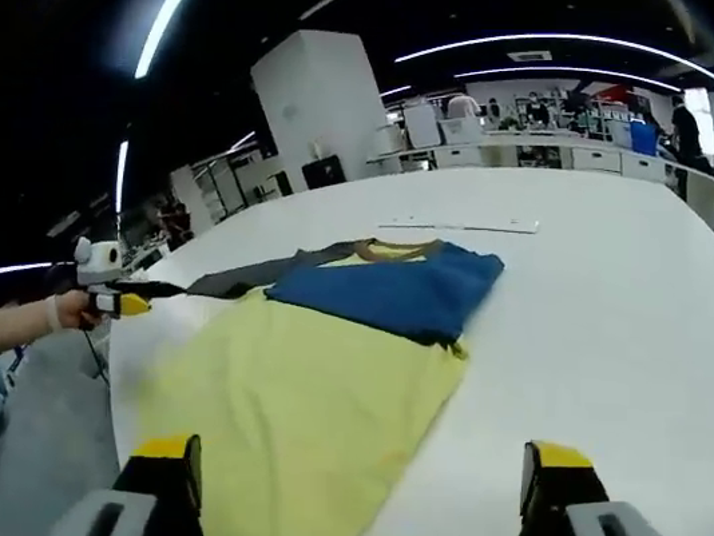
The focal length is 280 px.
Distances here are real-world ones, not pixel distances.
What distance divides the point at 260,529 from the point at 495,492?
143 mm

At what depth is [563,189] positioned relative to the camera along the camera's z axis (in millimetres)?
506

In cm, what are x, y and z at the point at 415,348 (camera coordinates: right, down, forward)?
(4.8, 6.5, 22.1)

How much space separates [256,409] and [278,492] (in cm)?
8.4

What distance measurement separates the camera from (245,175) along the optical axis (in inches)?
210.05

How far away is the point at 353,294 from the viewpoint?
323mm

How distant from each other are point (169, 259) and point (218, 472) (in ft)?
4.506

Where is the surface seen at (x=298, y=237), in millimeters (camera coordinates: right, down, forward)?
(-136, -74, 653)

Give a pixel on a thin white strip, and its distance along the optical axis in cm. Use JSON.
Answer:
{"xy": [460, 225], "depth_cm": 43.8}

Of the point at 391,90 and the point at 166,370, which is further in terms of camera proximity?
the point at 391,90

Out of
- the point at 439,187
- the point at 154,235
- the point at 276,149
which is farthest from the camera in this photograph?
the point at 154,235

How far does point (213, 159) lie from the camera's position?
5131 millimetres

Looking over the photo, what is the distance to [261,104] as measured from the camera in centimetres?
301.7

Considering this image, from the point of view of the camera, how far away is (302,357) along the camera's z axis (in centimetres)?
25.1

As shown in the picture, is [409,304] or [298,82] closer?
[409,304]

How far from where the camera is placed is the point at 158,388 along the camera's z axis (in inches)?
10.75

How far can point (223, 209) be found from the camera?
18.071 ft

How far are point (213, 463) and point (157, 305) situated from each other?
608 mm
